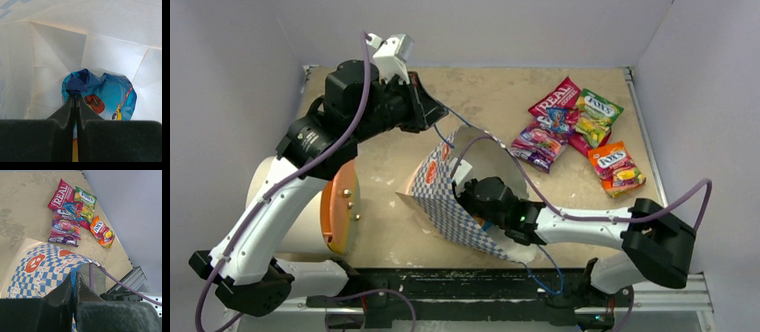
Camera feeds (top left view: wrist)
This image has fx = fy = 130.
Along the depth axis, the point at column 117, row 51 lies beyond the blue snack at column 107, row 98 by 8.6 centimeters.
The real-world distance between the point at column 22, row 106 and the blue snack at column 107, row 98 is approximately 18.1 centimeters.
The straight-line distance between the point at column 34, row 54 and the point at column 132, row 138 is 27.3 centimeters.
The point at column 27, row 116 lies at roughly 25.6 centimeters from the camera.
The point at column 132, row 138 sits 3.1 centimeters from the camera.
